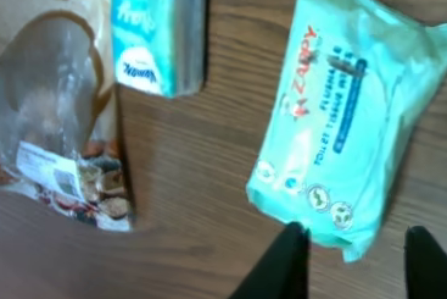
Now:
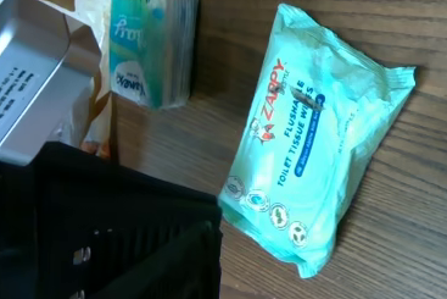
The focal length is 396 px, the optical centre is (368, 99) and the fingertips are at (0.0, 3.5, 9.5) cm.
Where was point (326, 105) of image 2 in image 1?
[368, 70]
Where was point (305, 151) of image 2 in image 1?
[344, 124]
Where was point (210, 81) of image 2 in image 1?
[224, 61]
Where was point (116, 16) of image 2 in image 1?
out of view
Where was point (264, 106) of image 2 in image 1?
[295, 80]
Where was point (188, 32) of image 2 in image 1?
[198, 10]
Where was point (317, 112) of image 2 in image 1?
[358, 79]
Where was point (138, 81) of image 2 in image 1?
[147, 67]
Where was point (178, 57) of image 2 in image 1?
[190, 38]
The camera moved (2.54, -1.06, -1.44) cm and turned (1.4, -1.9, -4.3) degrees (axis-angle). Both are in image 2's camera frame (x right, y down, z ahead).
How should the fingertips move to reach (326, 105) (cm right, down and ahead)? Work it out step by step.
In image 1: (368, 70)
Lens distortion: small
With the camera's turn undone = (368, 70) rotated by (-1.4, 1.9, 4.3) degrees = (383, 80)
Parallax in x = 383 - 326 = 57 px
Pixels from centre = 383 - 368 = 15 px
Depth = (focal length * move right - pixels from centre * move ahead) / parallax = (396 * 2.54 - 15 * (-1.44)) / 57 = (1005.84 - (-21.6)) / 57 = 1027.44 / 57 = 18.0 cm
Right of the camera = (x - centre x) * depth / focal length = (326 - 368) * 18.0 / 396 = -1.9 cm
Down from the camera = (y - centre y) * depth / focal length = (105 - 99) * 18.0 / 396 = 0.3 cm
From the fingertips = (right, down, depth) - fingertips = (-1.9, 0.3, 18.0) - (0.0, 3.5, 9.5) = (-1.9, -3.2, 8.5) cm
Between the fingers? no
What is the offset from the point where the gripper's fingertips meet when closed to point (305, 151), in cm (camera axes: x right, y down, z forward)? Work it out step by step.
In image 1: (344, 124)
Lens distortion: small
With the camera's turn undone = (344, 124) rotated by (-1.4, 1.9, 4.3) degrees = (355, 132)
Parallax in x = 355 - 305 = 50 px
Pixels from centre = 355 - 368 = -13 px
Depth = (focal length * move right - pixels from centre * move ahead) / parallax = (396 * 2.54 - (-13) * (-1.44)) / 50 = (1005.84 - 18.72) / 50 = 987.12 / 50 = 19.7 cm
Right of the camera = (x - centre x) * depth / focal length = (305 - 368) * 19.7 / 396 = -3.1 cm
Down from the camera = (y - centre y) * depth / focal length = (151 - 99) * 19.7 / 396 = 2.6 cm
From the fingertips = (right, down, depth) - fingertips = (-3.1, 2.6, 19.7) - (0.0, 3.5, 9.5) = (-3.1, -0.9, 10.2) cm
Between the fingers? no
